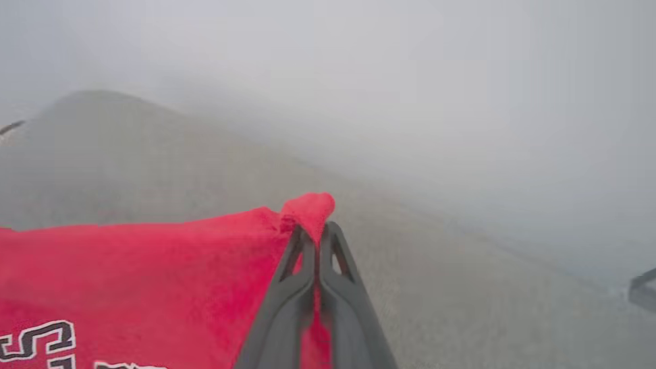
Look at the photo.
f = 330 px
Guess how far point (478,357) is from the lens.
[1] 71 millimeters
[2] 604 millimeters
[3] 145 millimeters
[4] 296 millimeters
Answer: 4
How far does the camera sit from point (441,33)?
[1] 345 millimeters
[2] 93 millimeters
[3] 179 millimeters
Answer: 1
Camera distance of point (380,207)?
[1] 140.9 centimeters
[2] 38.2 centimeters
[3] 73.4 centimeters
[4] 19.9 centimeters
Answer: 2
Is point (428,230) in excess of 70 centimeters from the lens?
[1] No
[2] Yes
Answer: 1
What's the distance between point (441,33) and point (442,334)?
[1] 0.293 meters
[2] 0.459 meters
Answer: 1
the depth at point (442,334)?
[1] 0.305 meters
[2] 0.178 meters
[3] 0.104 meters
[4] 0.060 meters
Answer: 1
